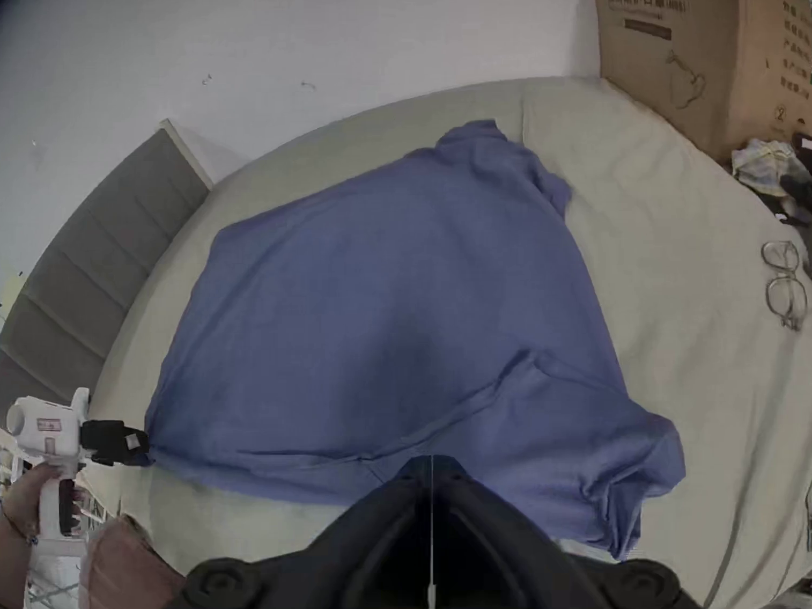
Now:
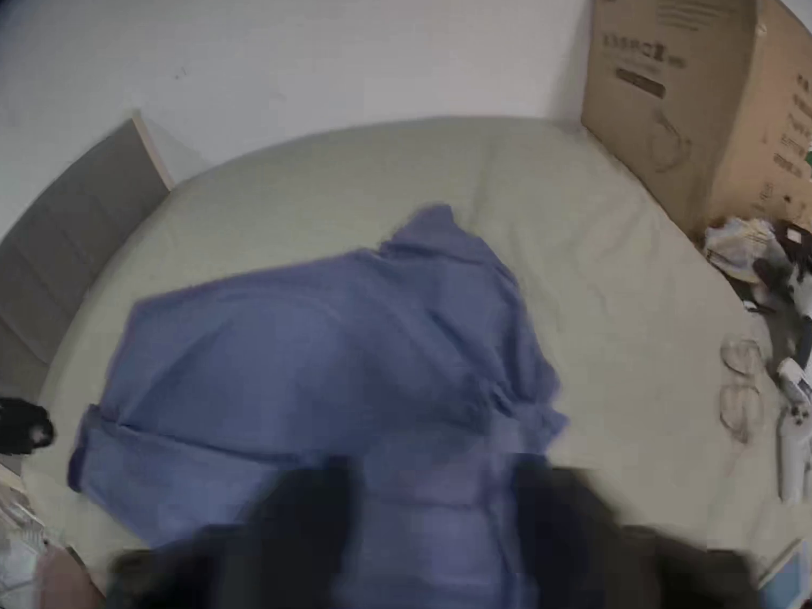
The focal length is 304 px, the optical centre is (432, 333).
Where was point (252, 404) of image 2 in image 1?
[330, 326]
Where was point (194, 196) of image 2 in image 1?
[239, 185]
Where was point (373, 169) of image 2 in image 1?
[414, 132]
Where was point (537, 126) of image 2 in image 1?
[560, 82]
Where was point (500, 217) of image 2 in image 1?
[540, 155]
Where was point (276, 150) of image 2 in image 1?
[313, 134]
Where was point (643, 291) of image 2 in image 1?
[682, 204]
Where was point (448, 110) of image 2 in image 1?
[472, 77]
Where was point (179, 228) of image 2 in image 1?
[230, 212]
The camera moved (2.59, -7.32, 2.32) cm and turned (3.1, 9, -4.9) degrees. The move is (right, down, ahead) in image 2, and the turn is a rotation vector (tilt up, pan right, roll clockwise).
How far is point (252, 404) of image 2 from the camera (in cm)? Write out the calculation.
Same point in image 1: (330, 326)
Lens distortion: too large to triangulate
Depth ≈ 26.5 cm
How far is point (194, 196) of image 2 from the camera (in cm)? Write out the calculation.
Same point in image 1: (239, 185)
Lens distortion: too large to triangulate
Depth ≈ 66.3 cm
